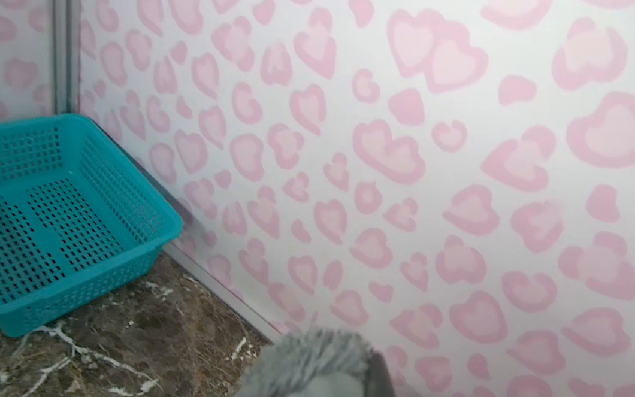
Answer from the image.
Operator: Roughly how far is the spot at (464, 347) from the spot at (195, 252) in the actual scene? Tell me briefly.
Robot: Somewhere around 48.5 centimeters.
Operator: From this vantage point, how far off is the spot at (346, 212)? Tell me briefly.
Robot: The depth is 56.7 centimeters.
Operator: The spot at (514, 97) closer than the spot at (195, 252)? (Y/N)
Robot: Y
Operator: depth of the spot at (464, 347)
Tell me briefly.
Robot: The camera is 54.6 centimeters from the spot at (464, 347).
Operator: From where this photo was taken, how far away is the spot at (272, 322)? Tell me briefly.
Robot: Maybe 73.1 centimeters.
